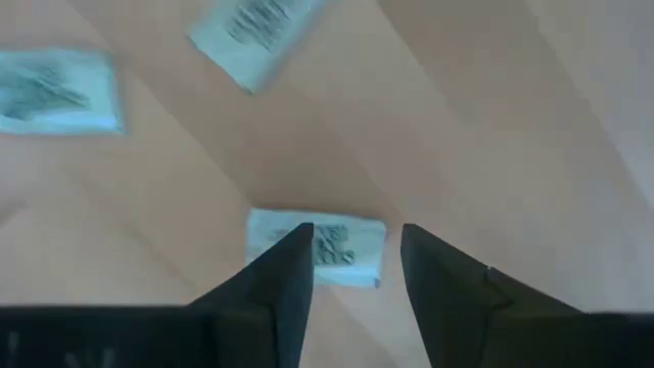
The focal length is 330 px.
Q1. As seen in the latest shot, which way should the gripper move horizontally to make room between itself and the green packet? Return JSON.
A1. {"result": "right"}

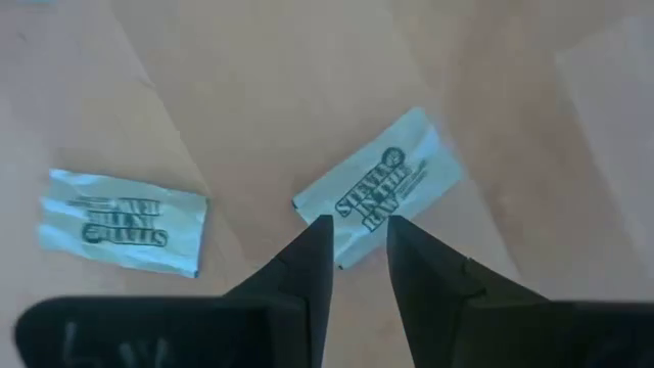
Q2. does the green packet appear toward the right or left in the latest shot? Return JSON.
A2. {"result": "left"}

